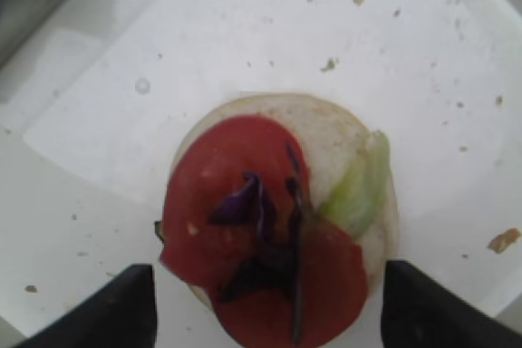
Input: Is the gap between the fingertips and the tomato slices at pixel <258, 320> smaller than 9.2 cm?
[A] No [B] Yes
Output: [B]
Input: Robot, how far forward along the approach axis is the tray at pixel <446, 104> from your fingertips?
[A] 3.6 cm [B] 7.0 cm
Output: [B]
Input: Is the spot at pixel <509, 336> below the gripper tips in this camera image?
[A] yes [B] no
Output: [A]
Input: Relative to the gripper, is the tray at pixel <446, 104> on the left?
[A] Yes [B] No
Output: [B]
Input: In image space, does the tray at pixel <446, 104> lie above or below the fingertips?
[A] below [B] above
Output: [B]
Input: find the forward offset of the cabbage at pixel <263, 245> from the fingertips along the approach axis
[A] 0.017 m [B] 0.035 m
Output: [B]
